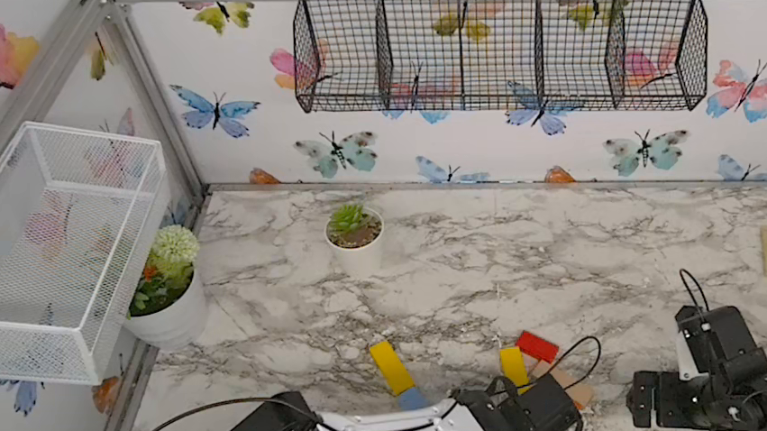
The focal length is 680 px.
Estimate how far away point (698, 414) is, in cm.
76.4
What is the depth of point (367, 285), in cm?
109.8
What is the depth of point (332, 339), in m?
1.03
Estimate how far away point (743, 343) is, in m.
0.70
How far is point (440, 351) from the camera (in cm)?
102.0
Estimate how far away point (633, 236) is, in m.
1.17
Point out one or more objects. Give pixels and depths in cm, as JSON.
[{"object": "yellow block long", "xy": [400, 381], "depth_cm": 98.3}, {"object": "red block", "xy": [534, 345], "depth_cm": 103.2}, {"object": "small potted succulent", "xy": [354, 231], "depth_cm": 105.8}]
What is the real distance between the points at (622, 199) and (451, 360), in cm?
44.4
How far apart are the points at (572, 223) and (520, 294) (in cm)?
17.8
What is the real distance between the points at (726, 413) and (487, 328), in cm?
44.7
